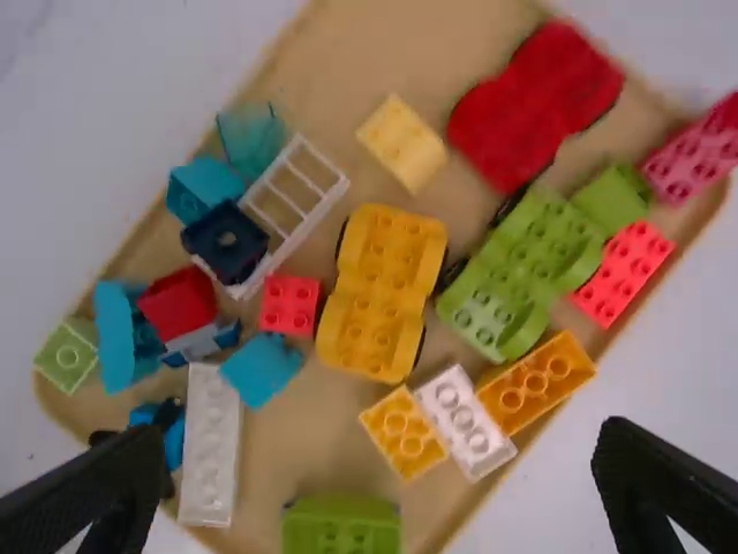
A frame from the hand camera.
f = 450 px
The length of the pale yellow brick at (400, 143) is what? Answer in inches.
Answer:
2.0 inches
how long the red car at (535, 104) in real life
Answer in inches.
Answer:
3.6 inches
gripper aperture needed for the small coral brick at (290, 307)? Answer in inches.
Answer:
1.3 inches
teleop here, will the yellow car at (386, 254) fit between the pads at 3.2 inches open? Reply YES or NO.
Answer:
YES
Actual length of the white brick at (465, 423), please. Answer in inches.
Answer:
2.6 inches
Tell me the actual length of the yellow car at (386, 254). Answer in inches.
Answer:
3.8 inches
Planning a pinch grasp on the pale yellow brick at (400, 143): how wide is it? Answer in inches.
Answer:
1.4 inches
